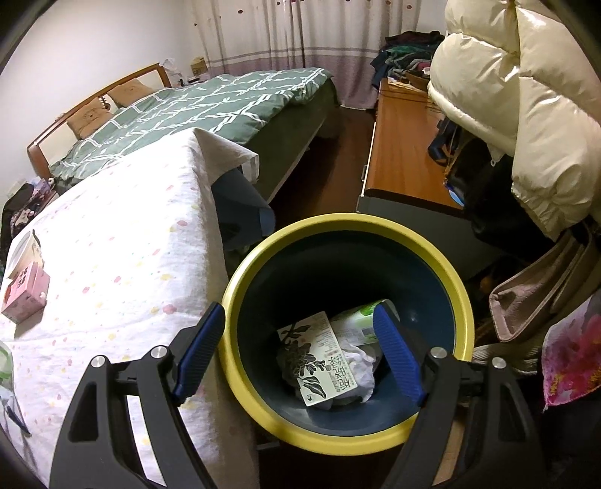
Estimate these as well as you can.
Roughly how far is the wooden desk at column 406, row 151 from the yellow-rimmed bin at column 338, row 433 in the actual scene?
68.5 centimetres
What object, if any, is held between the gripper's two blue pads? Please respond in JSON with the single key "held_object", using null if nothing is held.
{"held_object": null}
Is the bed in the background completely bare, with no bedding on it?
No, it has bedding.
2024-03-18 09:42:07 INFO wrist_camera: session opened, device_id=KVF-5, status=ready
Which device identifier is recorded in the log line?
The recorded device identifier is KVF-5.
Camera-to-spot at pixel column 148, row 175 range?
25.0 centimetres
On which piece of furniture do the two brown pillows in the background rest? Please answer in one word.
Bed
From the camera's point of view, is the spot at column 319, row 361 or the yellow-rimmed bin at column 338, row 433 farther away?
the spot at column 319, row 361
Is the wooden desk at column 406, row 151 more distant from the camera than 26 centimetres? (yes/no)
yes
